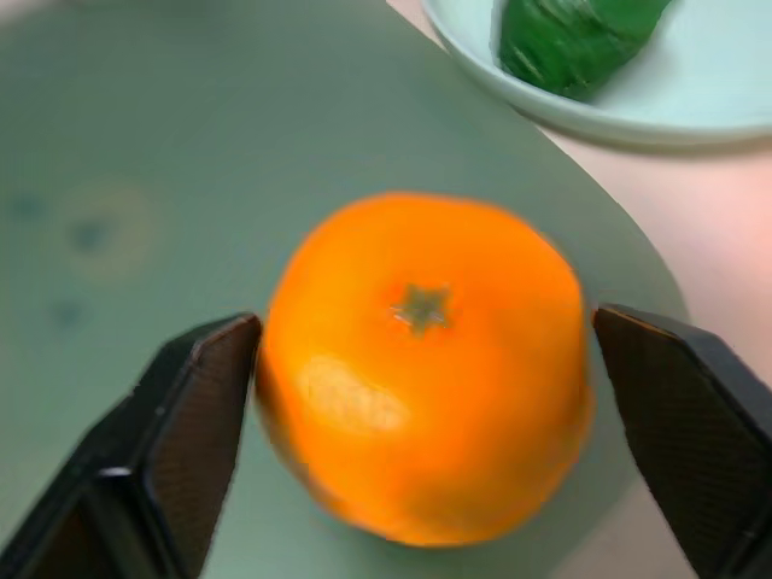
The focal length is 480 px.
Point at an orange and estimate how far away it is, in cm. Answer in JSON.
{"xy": [423, 361], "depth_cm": 8.0}
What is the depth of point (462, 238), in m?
0.092
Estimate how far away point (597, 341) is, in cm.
10.6
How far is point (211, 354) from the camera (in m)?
0.075
